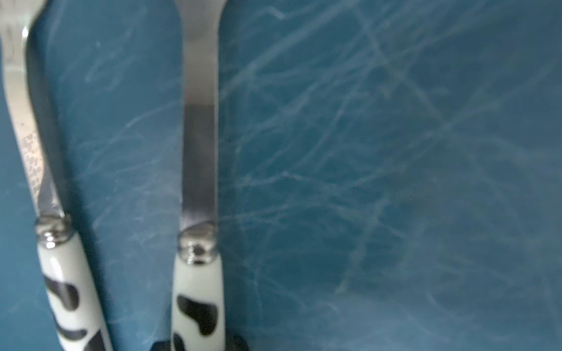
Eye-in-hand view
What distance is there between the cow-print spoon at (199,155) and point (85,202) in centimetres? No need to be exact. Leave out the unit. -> 4
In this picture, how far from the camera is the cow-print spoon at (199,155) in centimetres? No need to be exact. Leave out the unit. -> 7
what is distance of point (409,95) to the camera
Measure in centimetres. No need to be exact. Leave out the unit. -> 7
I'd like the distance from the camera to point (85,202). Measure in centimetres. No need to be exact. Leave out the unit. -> 8
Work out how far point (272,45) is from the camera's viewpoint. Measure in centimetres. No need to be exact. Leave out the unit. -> 7
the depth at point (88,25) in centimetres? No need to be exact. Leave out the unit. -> 6
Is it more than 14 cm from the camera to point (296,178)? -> No
